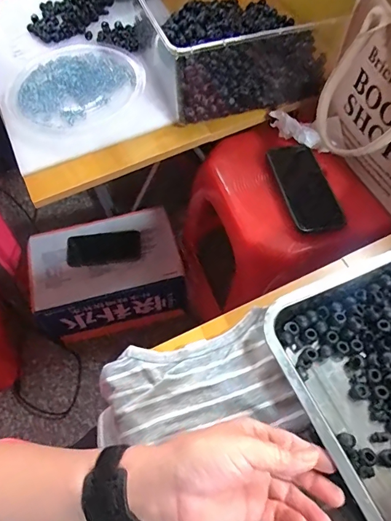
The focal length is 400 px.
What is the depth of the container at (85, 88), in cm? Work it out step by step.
Edge pixels: (12, 106), (143, 68)
Actual size ≈ 23.7 cm
Apparent size = √((143 − 12)² + (106 − 68)²) = 136 px
Distance = focal length × actual size ÷ apparent size = 400 × 23.7 ÷ 136 = 69.7 cm
